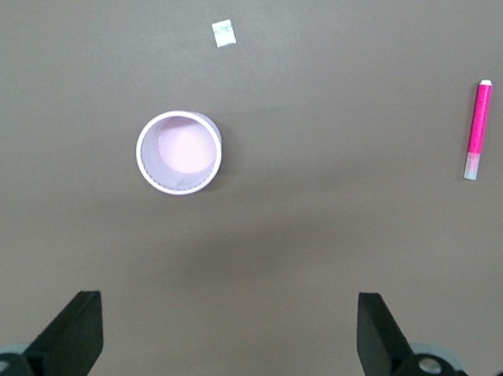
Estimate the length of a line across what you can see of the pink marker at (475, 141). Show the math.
Physical span ≈ 13.0 cm
Edge pixels: (470, 178), (485, 80)
Apparent span = √((485 − 470)² + (178 − 80)²) = 99 px
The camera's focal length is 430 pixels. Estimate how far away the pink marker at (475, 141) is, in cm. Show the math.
Depth = focal length × physical span / apparent span = 430 × 13.0 / 99 = 56.5 cm
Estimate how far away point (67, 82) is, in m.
0.538
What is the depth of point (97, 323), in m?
0.148
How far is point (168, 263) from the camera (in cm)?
57.0
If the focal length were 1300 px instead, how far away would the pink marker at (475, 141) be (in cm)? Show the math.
Depth = focal length × physical span / apparent span = 1300 × 13.0 / 99 = 170.7 cm
